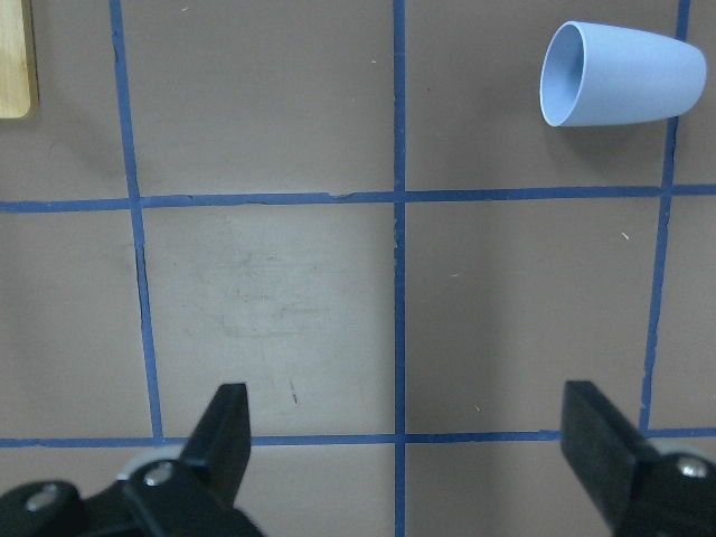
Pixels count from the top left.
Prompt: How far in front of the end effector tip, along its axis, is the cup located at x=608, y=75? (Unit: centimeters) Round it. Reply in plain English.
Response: The fingertips would come level with the cup located at x=608, y=75 after a forward move of 25 cm.

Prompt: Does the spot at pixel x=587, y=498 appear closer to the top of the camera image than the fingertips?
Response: No.

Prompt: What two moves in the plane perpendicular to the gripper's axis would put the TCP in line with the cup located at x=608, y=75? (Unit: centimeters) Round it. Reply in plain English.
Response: The sideways and vertical offset from the gripper's axis to the cup located at x=608, y=75 is 16 cm right and 13 cm up.

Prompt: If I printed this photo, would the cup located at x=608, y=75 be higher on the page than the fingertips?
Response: Yes.

